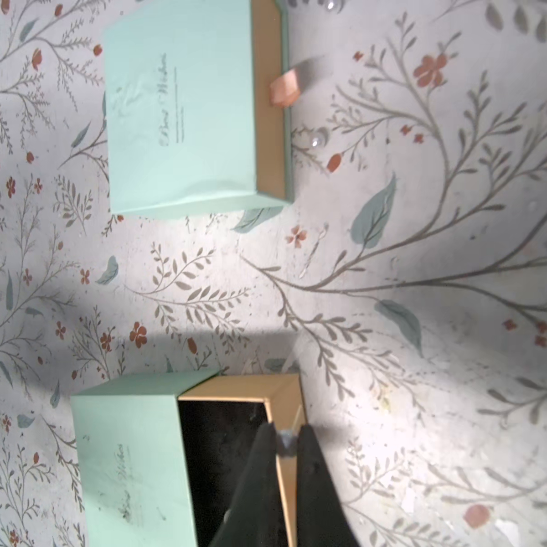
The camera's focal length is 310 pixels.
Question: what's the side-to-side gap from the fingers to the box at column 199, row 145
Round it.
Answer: 4 centimeters to the left.

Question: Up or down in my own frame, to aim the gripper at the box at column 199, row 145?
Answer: Up.

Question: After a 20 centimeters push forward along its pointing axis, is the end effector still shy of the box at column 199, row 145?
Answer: No.

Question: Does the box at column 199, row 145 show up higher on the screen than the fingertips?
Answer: Yes.

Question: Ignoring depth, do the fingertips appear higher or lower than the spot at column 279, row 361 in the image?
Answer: Lower.

